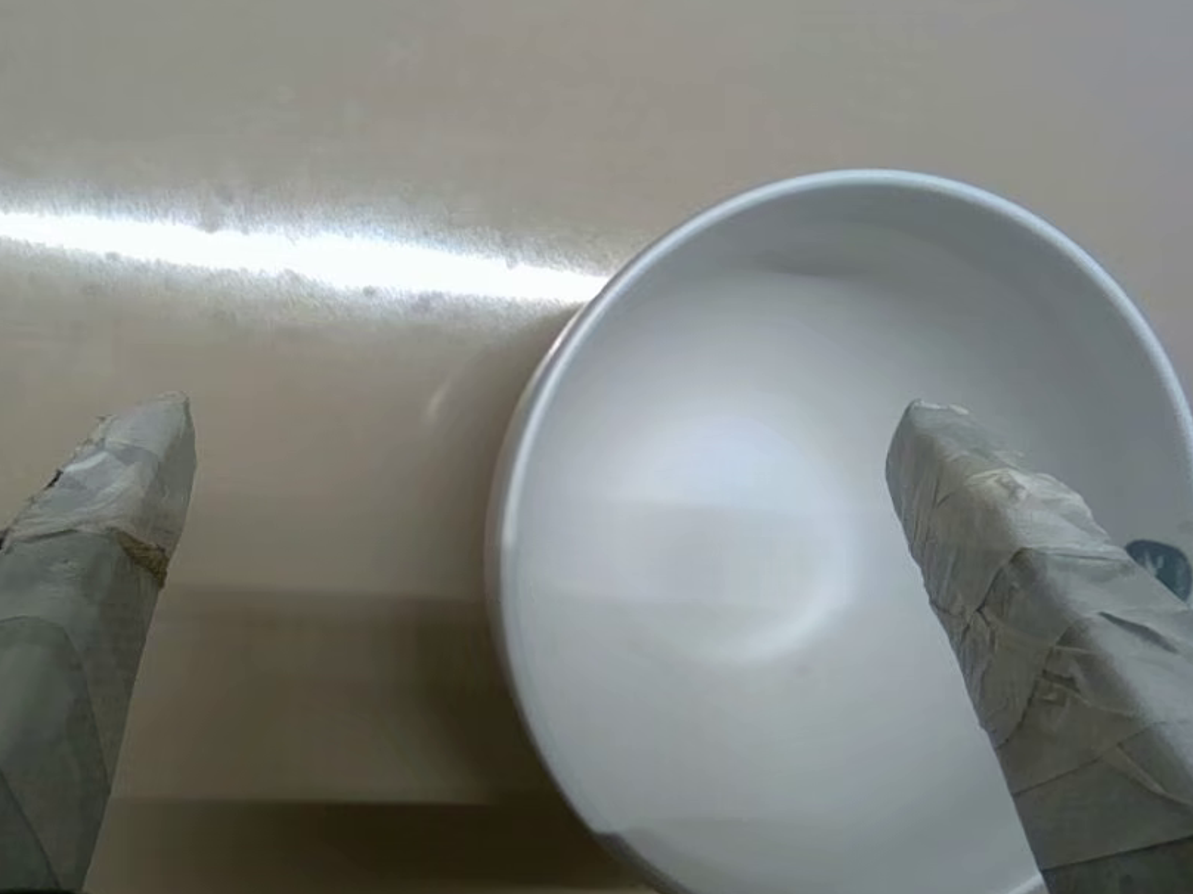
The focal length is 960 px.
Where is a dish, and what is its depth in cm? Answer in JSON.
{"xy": [774, 531], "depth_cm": 19.2}
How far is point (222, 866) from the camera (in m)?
0.190
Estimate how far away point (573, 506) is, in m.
0.183
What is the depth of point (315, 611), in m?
0.192
